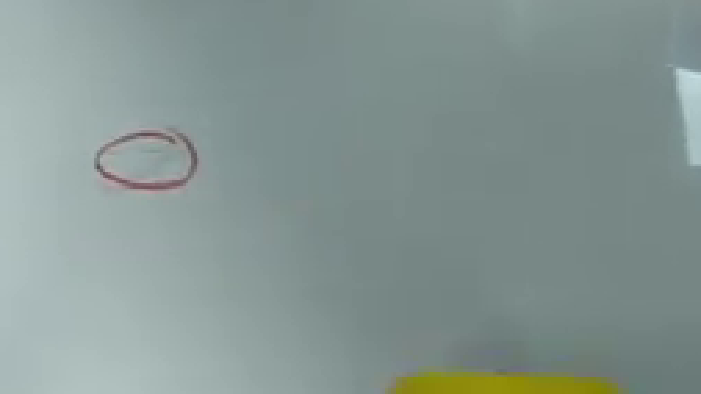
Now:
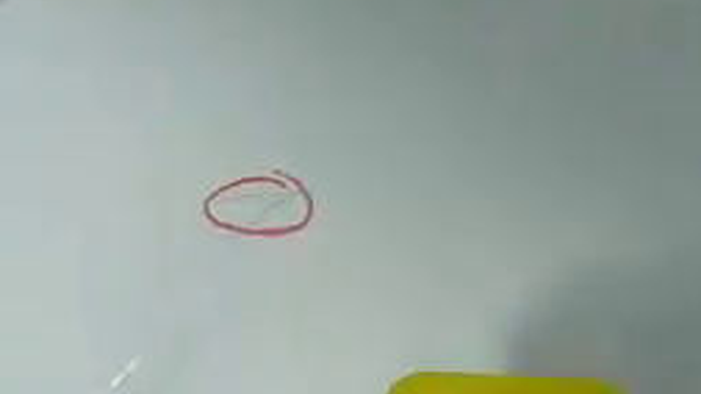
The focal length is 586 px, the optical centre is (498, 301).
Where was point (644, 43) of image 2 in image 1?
[584, 61]
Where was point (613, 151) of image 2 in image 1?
[537, 163]
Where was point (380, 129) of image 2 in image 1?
[298, 112]
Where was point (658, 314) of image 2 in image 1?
[566, 340]
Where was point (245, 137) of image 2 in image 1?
[164, 105]
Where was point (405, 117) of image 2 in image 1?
[325, 104]
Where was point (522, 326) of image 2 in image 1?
[413, 334]
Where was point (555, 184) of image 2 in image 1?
[470, 189]
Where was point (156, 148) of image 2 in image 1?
[78, 106]
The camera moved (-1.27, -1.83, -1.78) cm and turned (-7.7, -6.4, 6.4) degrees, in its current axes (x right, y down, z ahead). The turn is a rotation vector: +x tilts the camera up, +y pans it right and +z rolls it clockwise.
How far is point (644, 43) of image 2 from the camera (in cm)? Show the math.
In image 1: (584, 61)
Lens distortion: too large to triangulate
Estimated depth ≈ 18.6 cm
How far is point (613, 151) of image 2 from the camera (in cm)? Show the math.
In image 1: (537, 163)
Lens distortion: small
With the camera's turn undone = (537, 163) rotated by (7.7, 6.4, -6.4) degrees = (585, 67)
Parallax in y = 67 - 151 = -84 px
Pixels from centre = 67 - 301 = -234 px
Depth = (focal length × move down - pixels from centre × move ahead) / parallax = (586 × (-1.83) - (-234) × (-1.78)) / (-84) = (-1072.38 - 416.52) / (-84) = -1488.9 / (-84) = 17.7 cm
